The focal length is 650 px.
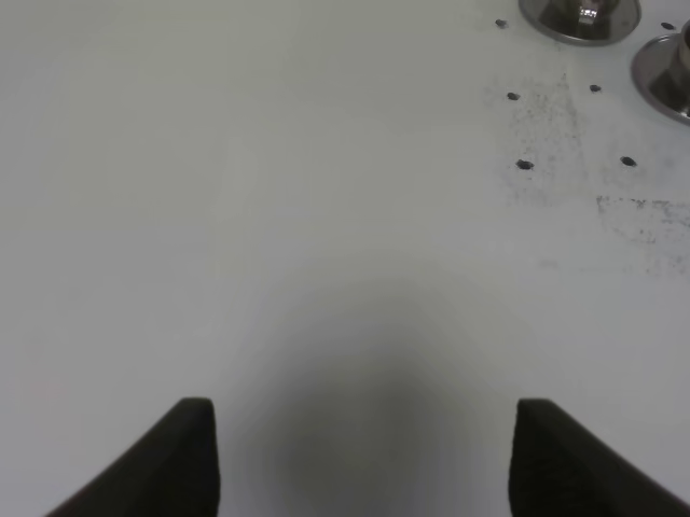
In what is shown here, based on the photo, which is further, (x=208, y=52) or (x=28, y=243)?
(x=208, y=52)

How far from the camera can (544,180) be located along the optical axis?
0.42 m

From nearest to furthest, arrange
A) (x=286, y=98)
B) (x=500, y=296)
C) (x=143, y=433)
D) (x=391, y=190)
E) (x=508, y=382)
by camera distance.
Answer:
(x=143, y=433) → (x=508, y=382) → (x=500, y=296) → (x=391, y=190) → (x=286, y=98)

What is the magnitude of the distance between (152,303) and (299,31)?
0.811ft

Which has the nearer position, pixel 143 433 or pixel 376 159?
pixel 143 433

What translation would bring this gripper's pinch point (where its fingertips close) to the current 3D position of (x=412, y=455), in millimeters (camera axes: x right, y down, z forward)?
(26, 61, 187)

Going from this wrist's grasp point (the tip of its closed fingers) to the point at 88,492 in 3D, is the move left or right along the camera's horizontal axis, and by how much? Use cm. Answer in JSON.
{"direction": "left", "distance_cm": 3.8}

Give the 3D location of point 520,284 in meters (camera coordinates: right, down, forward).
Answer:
(0.095, 0.013, 0.370)

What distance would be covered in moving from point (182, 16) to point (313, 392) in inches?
12.52

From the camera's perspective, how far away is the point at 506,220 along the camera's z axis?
397 mm

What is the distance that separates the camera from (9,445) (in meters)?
0.30

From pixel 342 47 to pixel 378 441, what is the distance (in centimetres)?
29.6

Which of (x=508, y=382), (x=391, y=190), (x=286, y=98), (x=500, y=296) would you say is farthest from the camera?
(x=286, y=98)

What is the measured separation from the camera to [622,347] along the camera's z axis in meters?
0.35

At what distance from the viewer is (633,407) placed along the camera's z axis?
330 millimetres

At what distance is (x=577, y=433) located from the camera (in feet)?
0.34

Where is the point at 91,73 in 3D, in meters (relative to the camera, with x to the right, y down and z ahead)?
(-0.179, -0.130, 0.453)

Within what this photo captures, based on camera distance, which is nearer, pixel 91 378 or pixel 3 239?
pixel 91 378

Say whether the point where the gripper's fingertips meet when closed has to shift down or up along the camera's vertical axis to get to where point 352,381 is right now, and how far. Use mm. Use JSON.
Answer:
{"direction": "down", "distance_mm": 30}

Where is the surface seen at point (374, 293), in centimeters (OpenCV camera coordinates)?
(1.3, 1.7, 36.2)

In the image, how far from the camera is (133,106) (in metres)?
0.44

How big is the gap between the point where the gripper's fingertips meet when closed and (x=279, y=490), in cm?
19.3

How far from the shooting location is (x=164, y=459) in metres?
0.10

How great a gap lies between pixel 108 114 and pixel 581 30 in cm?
33.8

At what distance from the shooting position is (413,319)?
35.4 cm

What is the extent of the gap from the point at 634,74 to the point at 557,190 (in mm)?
126

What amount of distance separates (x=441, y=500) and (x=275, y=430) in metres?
0.08
